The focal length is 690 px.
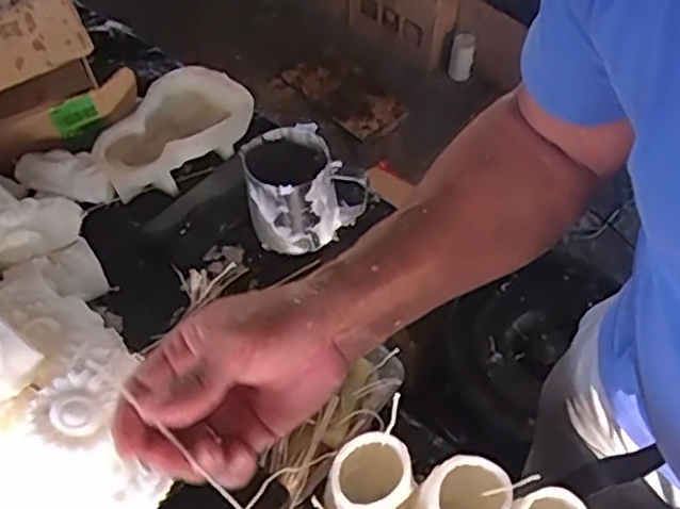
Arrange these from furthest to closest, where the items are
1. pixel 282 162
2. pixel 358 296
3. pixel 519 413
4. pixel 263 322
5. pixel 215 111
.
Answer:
pixel 519 413, pixel 215 111, pixel 282 162, pixel 358 296, pixel 263 322

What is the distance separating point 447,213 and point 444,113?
1.470 meters

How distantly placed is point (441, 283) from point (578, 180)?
124 mm

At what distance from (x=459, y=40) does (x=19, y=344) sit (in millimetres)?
1581

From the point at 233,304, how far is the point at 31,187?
0.443 meters

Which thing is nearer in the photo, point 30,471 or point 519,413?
point 30,471

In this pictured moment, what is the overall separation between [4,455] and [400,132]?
1.444m

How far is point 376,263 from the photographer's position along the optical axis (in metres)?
0.428

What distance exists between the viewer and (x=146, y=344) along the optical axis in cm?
64.9

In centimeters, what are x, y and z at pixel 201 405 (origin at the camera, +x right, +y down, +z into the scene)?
(-7.1, 7.8, 35.8)

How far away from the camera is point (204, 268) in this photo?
0.700 metres

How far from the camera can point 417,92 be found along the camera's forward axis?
187.4cm

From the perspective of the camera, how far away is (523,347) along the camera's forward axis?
3.669 ft

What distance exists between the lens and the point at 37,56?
2.403 feet

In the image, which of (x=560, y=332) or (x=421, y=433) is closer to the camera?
(x=421, y=433)

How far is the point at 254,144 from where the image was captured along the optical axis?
0.684 m

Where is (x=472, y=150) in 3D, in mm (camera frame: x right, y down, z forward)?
(92, -72, 478)

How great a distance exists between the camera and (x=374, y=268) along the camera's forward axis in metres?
0.425

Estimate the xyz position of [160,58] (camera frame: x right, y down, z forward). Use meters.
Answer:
(-0.228, -0.250, 0.880)

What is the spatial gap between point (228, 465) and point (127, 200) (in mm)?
469

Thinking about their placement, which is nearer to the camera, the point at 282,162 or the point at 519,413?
the point at 282,162

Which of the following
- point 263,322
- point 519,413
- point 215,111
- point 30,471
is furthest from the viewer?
point 519,413

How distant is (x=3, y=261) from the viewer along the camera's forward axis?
636mm
